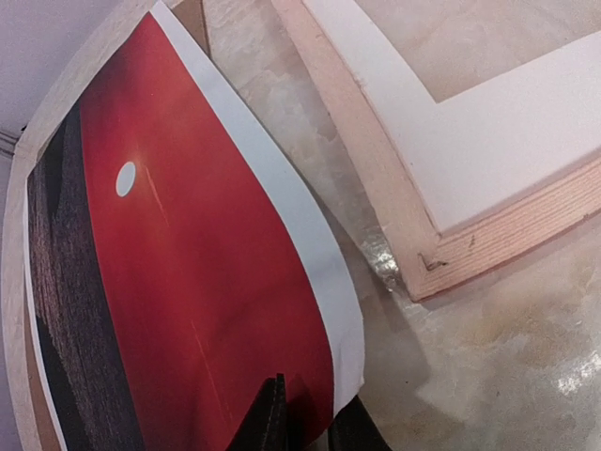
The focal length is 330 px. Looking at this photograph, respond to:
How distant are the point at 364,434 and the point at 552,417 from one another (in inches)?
3.08

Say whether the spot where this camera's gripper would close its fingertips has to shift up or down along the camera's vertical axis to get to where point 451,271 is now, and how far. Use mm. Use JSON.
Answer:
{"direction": "up", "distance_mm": 37}

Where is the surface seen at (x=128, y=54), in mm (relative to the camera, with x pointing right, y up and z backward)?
(-172, 171, -268)

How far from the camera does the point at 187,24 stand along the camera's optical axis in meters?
0.232

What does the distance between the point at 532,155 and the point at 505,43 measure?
6.1 cm

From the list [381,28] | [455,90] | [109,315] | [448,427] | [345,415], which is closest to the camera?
[345,415]

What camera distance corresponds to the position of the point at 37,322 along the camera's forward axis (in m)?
0.235

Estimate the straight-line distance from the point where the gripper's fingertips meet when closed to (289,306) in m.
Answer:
0.037

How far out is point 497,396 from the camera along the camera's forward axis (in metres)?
0.090

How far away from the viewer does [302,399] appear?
10.9cm

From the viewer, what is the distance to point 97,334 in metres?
0.184

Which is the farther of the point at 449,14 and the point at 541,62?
the point at 449,14

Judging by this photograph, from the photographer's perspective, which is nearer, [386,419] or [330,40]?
[386,419]

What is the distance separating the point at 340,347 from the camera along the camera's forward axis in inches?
4.28

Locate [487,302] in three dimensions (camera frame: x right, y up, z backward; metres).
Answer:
(0.065, -0.026, -0.101)

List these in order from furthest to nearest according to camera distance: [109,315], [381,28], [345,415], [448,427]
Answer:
[109,315] > [381,28] > [448,427] > [345,415]

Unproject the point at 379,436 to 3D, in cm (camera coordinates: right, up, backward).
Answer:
(1.7, -4.6, -6.1)

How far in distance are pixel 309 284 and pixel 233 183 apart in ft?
0.207

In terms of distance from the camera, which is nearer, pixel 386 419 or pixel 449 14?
pixel 386 419

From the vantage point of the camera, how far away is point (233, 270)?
0.141 meters

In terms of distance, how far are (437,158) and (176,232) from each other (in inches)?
5.08

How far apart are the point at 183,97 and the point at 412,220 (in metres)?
0.168

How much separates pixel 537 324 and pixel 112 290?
0.727 ft

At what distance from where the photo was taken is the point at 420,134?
120 mm

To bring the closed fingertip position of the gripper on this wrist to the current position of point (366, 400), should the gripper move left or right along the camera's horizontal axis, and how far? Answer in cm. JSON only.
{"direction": "right", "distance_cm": 2.3}

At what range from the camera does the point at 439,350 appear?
10.4 cm

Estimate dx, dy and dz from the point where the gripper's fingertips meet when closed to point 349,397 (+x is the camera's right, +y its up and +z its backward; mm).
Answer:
(11, 7, 18)
